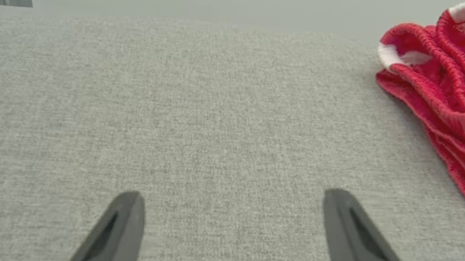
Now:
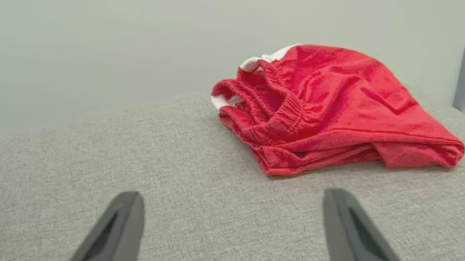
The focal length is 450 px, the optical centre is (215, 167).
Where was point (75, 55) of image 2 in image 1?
out of view
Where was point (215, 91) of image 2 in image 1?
[388, 37]
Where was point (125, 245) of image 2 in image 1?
on the gripper
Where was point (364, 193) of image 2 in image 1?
out of view
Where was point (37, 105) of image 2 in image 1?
out of view
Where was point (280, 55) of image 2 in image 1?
out of view
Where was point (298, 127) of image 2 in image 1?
out of view
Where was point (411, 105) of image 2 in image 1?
out of view
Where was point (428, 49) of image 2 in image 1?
out of view
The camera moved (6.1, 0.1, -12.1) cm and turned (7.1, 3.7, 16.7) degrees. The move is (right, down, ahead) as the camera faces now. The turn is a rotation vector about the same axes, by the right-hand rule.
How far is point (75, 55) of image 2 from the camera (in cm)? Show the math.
In image 1: out of view, so can't triangulate
Depth: about 70.7 cm
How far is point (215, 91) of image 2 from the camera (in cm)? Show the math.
In image 1: (388, 37)
Lens distortion: small
Without the rotation = (388, 37) rotated by (-7.1, -3.7, -16.7) degrees = (317, 59)
Shift in x = 317 - 215 = 102 px
Pixels from centre = 317 - 215 = 102 px
Depth = (focal length * move right - pixels from centre * move ahead) / shift = (450 * 6.1 - 102 * (-12.1)) / 102 = (2745 - (-1234.2)) / 102 = 3979.2 / 102 = 39.0 cm
